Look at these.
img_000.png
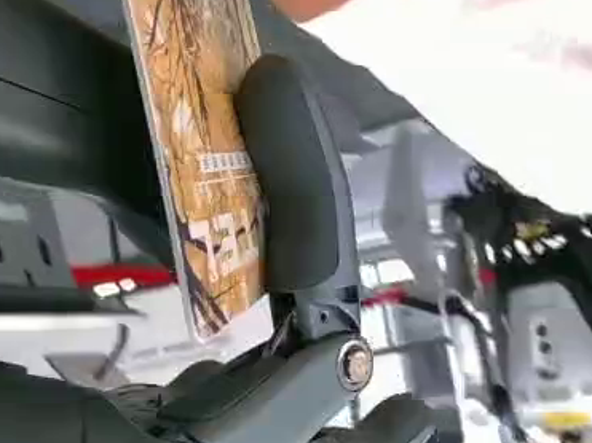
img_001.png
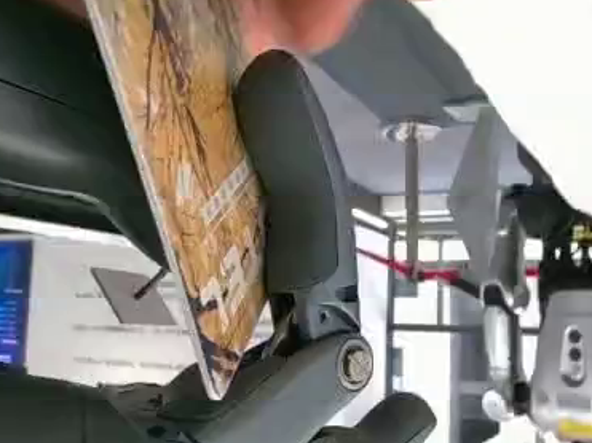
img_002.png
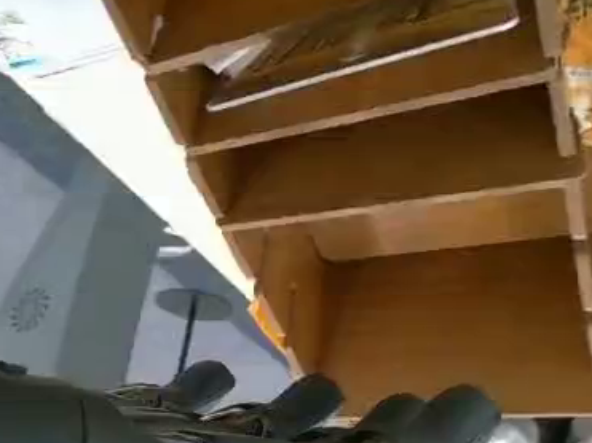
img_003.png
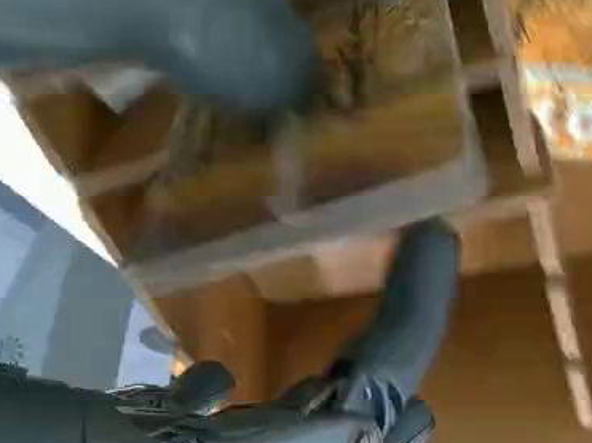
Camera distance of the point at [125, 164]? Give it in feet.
0.5 ft
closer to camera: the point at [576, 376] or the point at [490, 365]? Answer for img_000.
the point at [576, 376]
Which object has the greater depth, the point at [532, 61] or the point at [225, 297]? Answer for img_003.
the point at [225, 297]
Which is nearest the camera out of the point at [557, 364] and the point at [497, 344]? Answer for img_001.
the point at [557, 364]
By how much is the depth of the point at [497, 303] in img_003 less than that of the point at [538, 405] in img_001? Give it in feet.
4.7 ft
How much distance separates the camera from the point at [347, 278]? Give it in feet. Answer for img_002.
0.9 ft
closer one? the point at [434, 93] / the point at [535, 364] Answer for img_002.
the point at [434, 93]
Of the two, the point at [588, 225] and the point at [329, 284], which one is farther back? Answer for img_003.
the point at [329, 284]
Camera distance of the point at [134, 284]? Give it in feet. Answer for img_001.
7.7 ft
